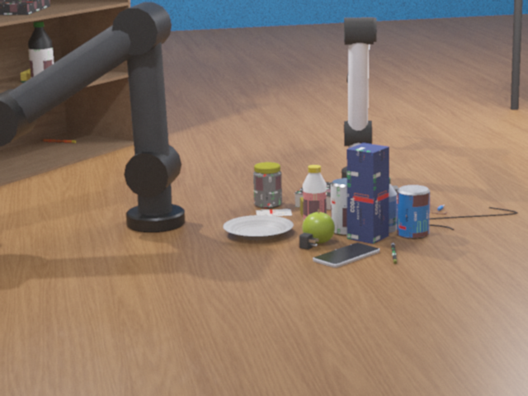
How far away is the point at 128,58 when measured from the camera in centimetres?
270.7

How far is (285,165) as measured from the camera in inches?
133.15

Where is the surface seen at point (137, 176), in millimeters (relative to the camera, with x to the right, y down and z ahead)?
(-297, -49, 2766)

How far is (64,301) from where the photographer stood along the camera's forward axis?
7.739 feet

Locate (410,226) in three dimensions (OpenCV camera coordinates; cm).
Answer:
(33.3, 6.5, 268.5)

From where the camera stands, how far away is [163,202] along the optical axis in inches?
110.37

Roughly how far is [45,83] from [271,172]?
621 millimetres

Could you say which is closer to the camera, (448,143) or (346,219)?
(346,219)

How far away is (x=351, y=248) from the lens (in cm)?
261.3

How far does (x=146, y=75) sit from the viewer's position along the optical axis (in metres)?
2.714

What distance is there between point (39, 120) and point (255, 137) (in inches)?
26.99

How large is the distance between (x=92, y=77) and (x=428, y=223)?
2.739 ft

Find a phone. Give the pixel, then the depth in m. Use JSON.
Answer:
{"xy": [346, 255], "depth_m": 2.570}

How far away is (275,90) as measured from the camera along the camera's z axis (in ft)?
14.790

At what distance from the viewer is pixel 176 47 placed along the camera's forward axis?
18.489 feet

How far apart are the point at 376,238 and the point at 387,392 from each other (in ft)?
2.586

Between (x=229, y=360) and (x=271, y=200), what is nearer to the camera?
(x=229, y=360)

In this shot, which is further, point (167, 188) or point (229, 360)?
point (167, 188)
